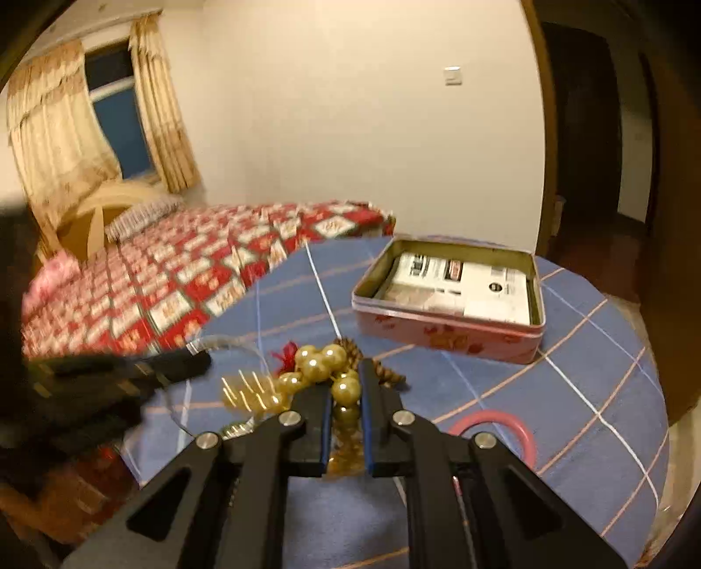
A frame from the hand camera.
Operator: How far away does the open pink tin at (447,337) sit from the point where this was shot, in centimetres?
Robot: 24.0 cm
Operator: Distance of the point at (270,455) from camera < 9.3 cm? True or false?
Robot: true
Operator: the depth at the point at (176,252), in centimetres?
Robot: 71.7 cm
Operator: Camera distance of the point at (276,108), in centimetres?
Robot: 152.9 cm
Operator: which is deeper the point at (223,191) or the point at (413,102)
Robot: the point at (223,191)
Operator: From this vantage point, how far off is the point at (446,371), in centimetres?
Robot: 23.2 cm
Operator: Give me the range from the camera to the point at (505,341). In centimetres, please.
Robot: 20.8 cm
